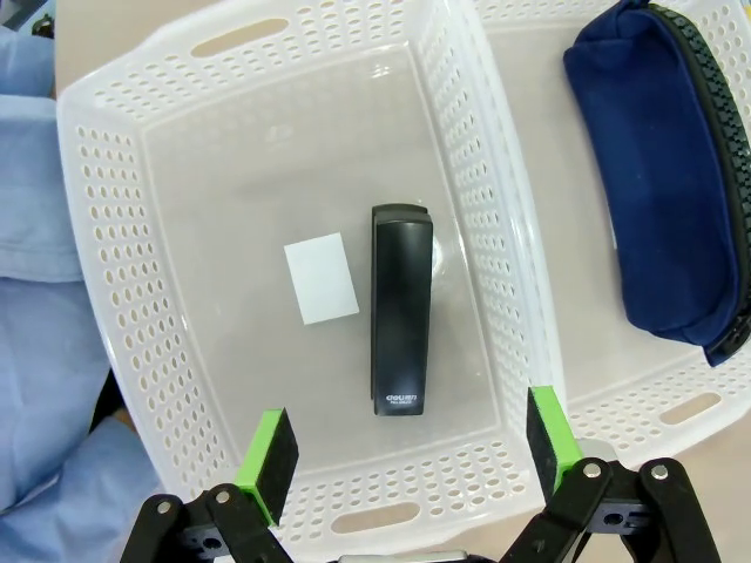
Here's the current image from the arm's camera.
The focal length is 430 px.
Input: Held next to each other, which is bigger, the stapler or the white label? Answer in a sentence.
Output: my pick is the stapler
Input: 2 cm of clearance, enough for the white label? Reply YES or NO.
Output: NO
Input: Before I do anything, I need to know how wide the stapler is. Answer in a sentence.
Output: My estimate is 3.0 cm.
